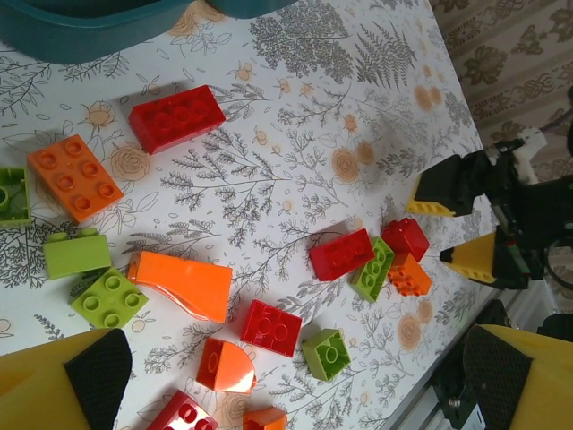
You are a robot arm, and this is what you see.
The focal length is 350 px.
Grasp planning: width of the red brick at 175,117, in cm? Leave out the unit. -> 3.4
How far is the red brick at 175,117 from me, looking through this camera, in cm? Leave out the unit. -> 25.6
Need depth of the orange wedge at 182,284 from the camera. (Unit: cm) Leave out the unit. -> 22.7
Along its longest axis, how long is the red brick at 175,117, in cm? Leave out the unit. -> 6.6
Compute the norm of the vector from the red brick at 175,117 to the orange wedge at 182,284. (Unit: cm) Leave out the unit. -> 12.1
